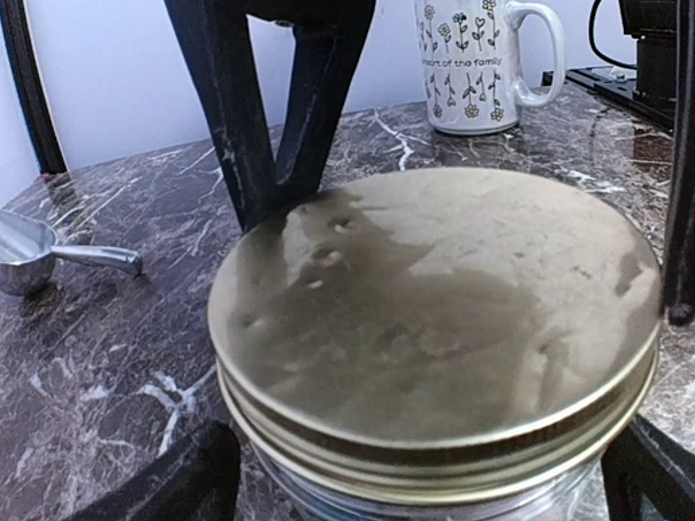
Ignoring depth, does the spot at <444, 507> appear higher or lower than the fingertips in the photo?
lower
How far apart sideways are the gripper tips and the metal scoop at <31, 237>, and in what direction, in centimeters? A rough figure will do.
left 27 centimeters
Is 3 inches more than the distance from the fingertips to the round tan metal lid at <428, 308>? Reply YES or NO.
YES
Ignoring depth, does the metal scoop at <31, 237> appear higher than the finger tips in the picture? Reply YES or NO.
YES
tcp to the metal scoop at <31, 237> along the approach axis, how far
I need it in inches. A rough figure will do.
6 inches
